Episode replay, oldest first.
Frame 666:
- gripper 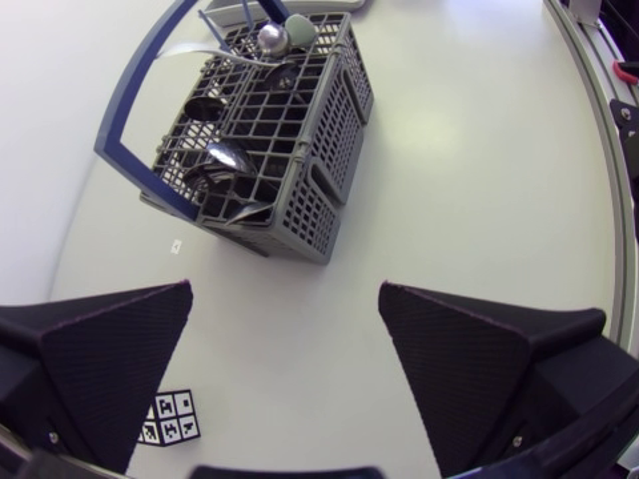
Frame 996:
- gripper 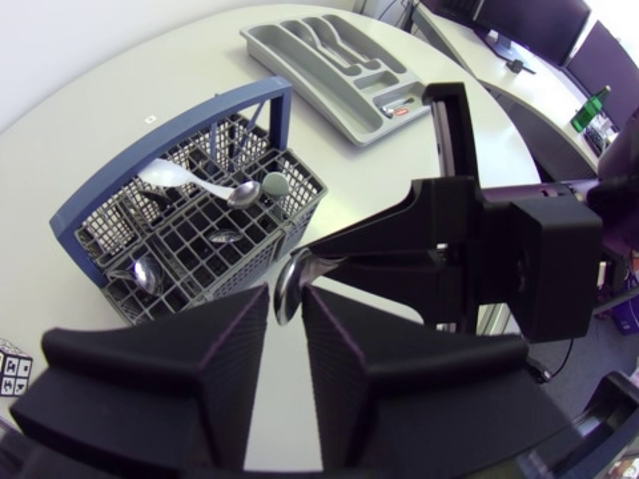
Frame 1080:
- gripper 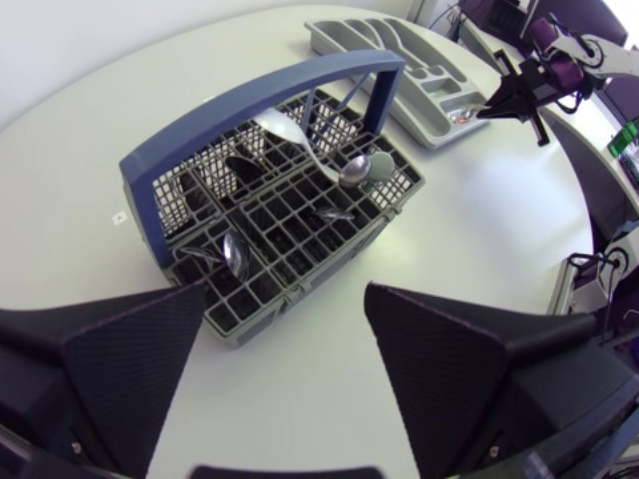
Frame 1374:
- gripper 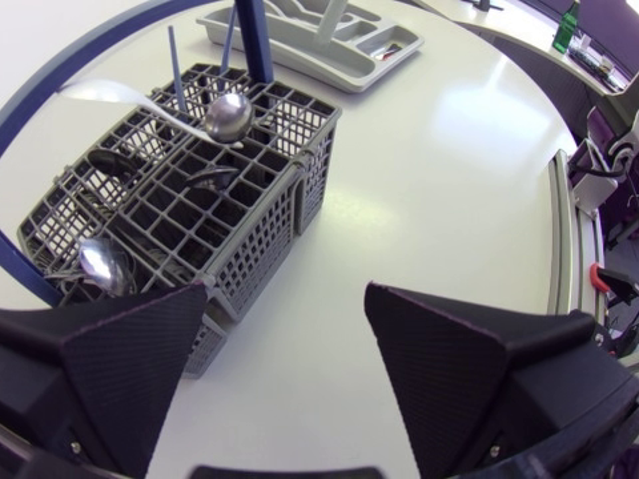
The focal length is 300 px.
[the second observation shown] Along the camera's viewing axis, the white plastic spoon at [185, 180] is 18.6 centimeters out.
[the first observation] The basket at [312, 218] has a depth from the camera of 23.2 centimeters.
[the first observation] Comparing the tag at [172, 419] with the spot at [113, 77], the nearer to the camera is the tag at [172, 419].
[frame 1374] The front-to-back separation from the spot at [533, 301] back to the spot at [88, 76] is 13.8 centimeters.
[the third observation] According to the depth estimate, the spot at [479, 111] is 39.5 centimeters from the camera.
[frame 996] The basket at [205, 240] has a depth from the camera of 23.9 centimeters.
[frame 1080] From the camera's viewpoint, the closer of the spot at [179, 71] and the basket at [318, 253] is the basket at [318, 253].
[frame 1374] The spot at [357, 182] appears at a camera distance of 32.4 centimeters.
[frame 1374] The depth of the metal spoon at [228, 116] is 14.1 centimeters.
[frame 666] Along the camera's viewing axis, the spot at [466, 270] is 24.4 centimeters out.
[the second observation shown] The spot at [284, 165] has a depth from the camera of 28.6 centimeters.
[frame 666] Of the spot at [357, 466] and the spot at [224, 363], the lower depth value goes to the spot at [357, 466].
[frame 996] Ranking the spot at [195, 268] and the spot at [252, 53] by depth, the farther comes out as the spot at [252, 53].
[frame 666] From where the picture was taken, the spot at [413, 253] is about 26.4 centimeters away.
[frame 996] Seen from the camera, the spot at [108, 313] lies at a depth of 29.2 centimeters.
